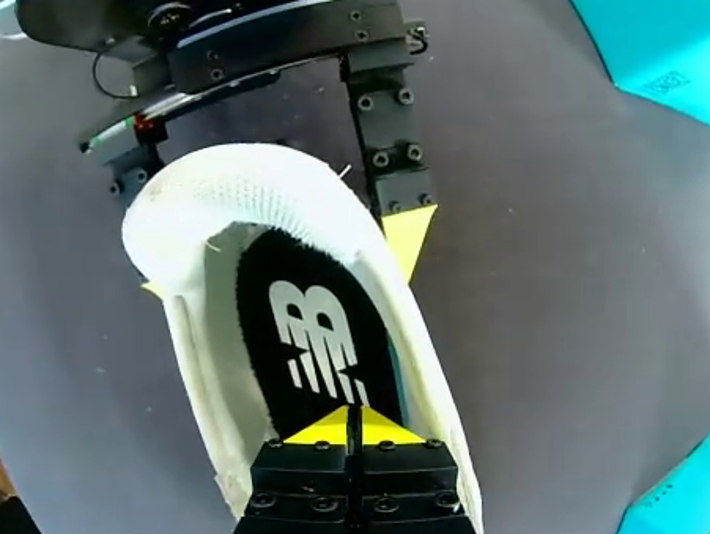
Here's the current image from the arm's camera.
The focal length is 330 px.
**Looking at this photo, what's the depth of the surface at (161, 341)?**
161 millimeters.

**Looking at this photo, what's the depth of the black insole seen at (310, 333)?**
117 millimeters.

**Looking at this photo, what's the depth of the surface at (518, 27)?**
180 millimeters.

